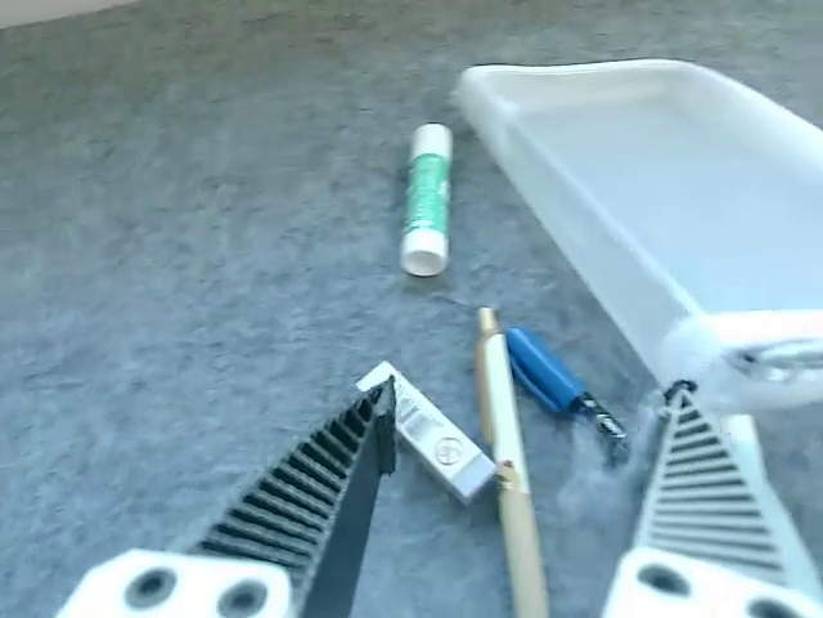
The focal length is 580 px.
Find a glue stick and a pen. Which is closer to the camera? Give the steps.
Glue stick: at (425, 251), depth ≈ 26.8 cm
Pen: at (493, 372), depth ≈ 24.1 cm
Depths: 24.1 < 26.8
Answer: pen
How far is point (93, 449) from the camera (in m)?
0.243
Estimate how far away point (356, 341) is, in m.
0.263
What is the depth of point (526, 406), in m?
0.247
